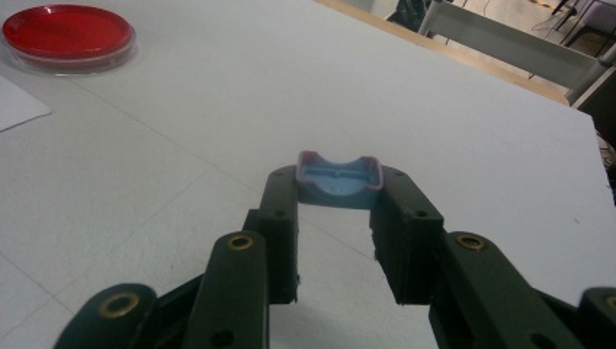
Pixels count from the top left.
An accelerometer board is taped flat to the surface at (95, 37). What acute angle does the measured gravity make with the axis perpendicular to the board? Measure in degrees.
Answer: 1
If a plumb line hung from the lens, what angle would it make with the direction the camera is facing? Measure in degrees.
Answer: 44
